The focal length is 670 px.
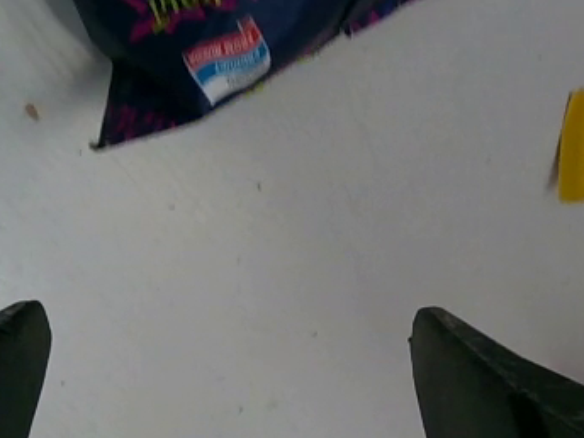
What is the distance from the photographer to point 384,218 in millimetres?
356

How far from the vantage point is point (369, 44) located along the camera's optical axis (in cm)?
31.6

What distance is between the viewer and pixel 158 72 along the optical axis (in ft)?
0.700

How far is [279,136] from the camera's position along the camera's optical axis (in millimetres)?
306

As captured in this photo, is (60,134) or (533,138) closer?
(60,134)

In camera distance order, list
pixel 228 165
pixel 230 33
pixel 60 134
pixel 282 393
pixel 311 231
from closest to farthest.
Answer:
pixel 230 33 < pixel 60 134 < pixel 228 165 < pixel 311 231 < pixel 282 393

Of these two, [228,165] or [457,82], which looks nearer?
[228,165]

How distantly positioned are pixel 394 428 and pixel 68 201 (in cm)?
25.8

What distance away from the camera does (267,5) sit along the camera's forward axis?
0.214 m

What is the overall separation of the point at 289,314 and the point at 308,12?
16.7cm

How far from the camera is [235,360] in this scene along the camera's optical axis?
0.334 metres

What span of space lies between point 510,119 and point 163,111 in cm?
22.8

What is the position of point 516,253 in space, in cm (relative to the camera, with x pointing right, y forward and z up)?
(14.0, 42.4, -2.2)

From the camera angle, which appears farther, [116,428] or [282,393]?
[282,393]

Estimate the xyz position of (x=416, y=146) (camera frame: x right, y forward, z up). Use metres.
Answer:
(0.064, 0.351, 0.037)

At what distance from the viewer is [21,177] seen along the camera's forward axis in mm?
251

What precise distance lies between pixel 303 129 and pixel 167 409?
0.150 metres

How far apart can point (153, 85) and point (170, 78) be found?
0.015 meters

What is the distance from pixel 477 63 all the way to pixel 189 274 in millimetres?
185

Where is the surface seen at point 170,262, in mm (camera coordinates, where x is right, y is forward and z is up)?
(-55, 297, -20)

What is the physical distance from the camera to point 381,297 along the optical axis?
0.374 m

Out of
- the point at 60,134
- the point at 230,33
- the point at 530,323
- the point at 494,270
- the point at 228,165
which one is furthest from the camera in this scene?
the point at 530,323

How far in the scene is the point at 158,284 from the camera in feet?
0.975
